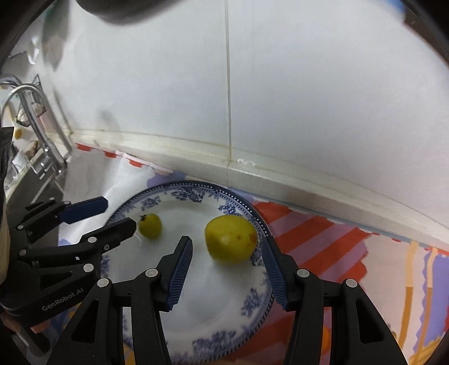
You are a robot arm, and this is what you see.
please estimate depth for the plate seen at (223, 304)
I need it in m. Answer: 0.140 m
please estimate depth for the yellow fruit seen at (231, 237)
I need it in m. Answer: 0.140 m
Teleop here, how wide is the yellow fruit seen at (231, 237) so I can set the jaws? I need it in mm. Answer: 46 mm
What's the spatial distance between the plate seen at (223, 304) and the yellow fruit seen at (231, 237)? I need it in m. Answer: 0.070 m
